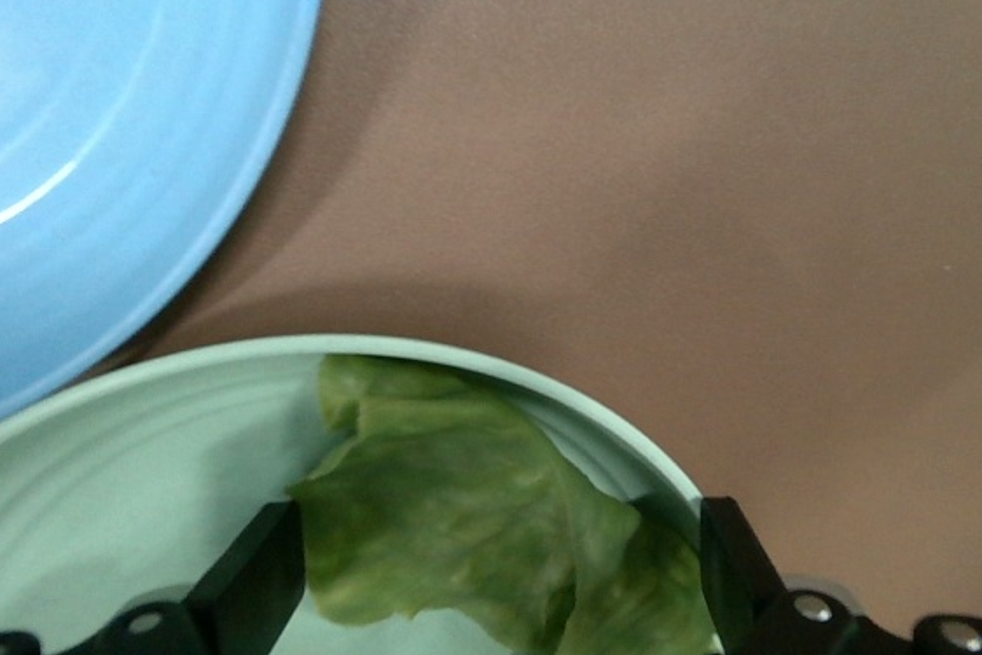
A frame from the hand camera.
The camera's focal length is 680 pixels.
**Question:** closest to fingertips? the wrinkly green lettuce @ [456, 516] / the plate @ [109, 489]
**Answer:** the wrinkly green lettuce

